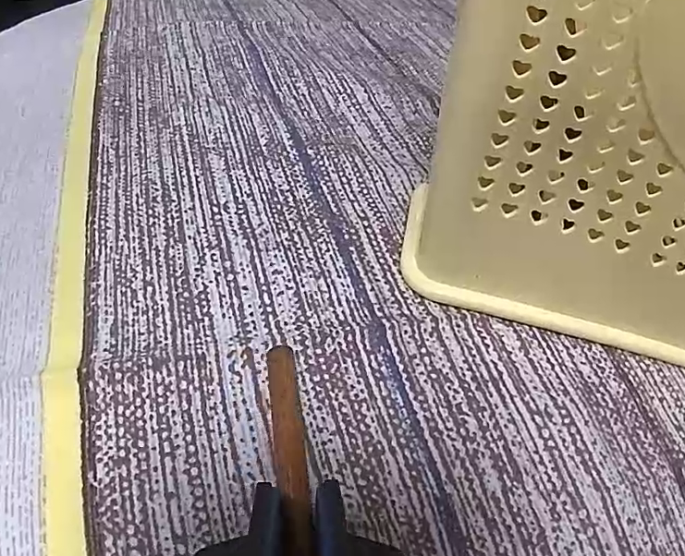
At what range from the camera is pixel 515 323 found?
175 mm

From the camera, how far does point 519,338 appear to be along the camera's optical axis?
170 mm

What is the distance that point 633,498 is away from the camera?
0.437ft

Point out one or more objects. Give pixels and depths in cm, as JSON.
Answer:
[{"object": "holder", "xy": [665, 102], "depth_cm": 11.5}]

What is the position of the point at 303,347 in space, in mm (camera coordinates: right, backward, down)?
(-11, -157, 19)

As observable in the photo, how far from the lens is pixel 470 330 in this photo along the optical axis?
0.170 meters

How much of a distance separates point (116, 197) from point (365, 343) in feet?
0.355

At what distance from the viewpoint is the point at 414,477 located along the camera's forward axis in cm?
13.3

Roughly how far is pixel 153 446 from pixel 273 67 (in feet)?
0.713

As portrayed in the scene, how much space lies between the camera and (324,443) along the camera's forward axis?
0.449 ft

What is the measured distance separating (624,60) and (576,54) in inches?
0.45

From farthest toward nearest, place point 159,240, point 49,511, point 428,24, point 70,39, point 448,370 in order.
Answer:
point 428,24, point 70,39, point 159,240, point 448,370, point 49,511

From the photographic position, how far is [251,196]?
0.205 meters

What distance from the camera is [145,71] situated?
0.272 metres

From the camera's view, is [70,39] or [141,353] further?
[70,39]

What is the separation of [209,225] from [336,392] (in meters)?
0.079

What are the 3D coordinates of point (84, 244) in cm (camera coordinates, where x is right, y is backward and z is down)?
(-8.7, -17.9, -1.3)

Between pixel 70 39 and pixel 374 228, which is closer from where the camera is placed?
pixel 374 228
